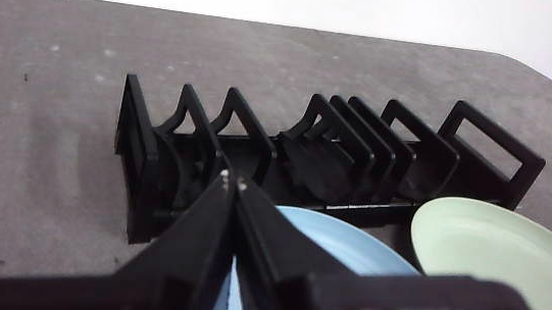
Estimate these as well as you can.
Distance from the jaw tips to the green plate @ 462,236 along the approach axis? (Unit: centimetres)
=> 26.2
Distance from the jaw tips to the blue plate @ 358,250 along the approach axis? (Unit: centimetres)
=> 20.1
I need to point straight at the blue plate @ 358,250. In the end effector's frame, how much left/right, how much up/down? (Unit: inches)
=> right: 3.9, down: 7.0
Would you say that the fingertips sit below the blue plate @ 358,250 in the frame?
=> no
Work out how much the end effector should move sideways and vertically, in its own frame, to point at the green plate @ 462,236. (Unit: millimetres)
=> right: 216, down: 210
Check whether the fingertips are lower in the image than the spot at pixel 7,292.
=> no
